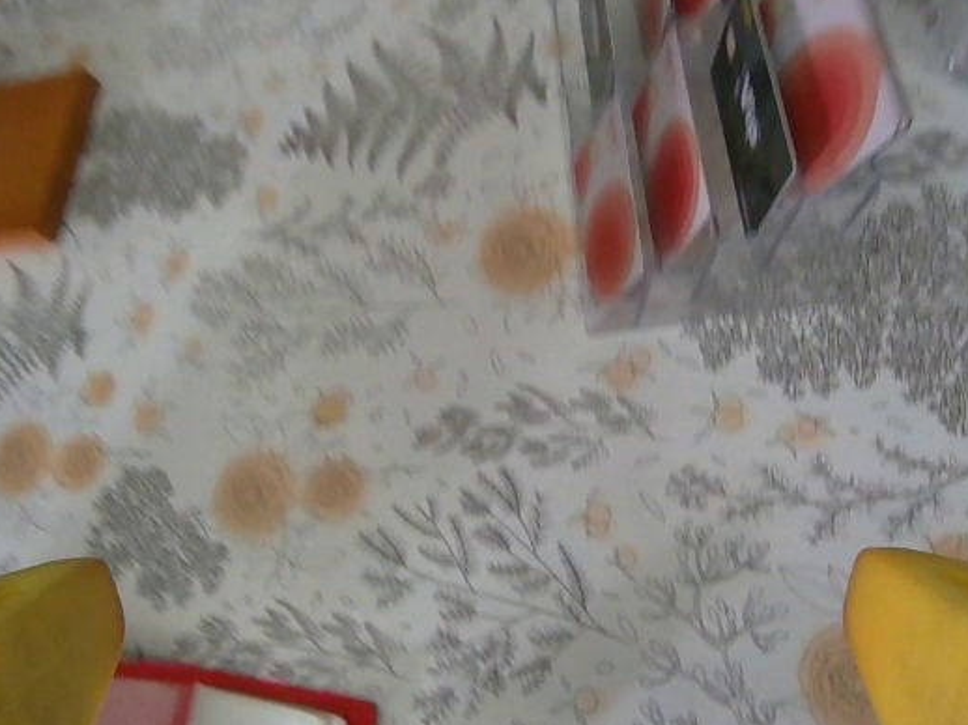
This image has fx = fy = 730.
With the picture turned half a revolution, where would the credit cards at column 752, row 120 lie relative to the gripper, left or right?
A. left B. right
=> A.
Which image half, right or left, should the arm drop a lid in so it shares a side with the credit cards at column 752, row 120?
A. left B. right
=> B.
